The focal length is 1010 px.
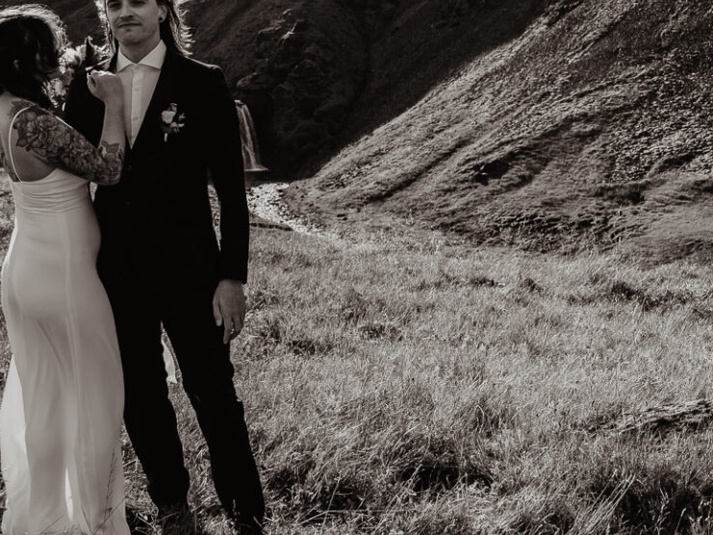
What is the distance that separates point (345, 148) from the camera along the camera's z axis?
1315 inches

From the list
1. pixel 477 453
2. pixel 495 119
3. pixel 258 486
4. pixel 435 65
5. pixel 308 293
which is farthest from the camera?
pixel 435 65

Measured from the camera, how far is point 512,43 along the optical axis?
32.9 metres

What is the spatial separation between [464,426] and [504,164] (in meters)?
21.8

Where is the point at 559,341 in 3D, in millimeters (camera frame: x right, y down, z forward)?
(1753, 634, 8645)

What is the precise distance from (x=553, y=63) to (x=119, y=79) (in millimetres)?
27589

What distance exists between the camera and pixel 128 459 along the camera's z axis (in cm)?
538

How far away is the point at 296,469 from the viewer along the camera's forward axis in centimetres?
493

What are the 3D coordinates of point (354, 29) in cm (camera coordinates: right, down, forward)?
(-6, -934, 3928)

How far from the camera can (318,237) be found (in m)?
23.3

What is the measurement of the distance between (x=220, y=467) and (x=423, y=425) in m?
1.51

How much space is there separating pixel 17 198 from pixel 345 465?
6.14ft

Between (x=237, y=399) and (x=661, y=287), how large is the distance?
399 inches

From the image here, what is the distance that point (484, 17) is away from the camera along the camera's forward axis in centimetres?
3599

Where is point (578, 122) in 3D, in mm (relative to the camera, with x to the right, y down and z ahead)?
(6144, -3975, 27154)

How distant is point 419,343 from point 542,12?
89.3 ft

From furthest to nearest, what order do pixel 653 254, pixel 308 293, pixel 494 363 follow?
pixel 653 254 → pixel 308 293 → pixel 494 363

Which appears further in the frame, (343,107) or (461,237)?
(343,107)

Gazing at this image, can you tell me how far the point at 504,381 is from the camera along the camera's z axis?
6617 millimetres

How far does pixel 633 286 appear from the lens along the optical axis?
12.9 meters

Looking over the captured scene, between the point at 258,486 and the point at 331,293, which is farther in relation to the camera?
the point at 331,293

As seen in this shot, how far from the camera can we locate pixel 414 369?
276 inches

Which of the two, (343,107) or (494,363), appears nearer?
(494,363)
